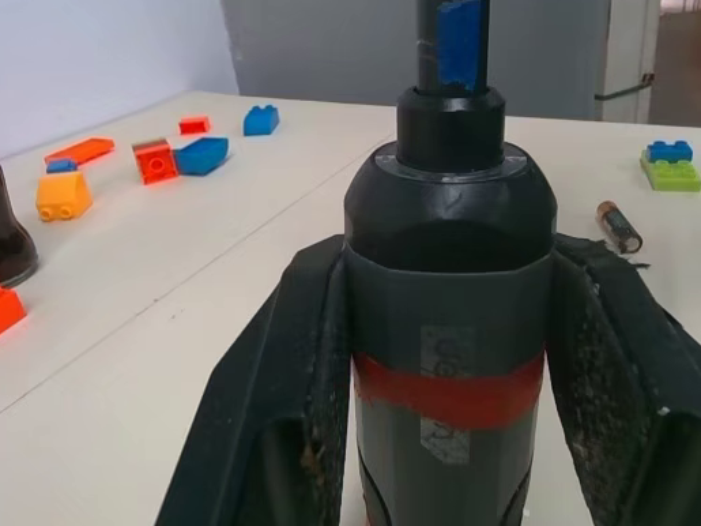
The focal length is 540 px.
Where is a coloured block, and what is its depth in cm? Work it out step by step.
Pixel: (203, 154)
Edges: (174, 156), (225, 156)
Size in the image = 225 - 174 = 51 px
Real size ~ 4.4 cm
Distance from the camera = focal length * real size / size in the image = 540 * 4.4 / 51 = 46.6 cm
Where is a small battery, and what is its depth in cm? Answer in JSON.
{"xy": [611, 220], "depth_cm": 35.0}
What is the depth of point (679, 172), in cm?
40.9
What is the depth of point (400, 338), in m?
0.079
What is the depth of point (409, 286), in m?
0.075
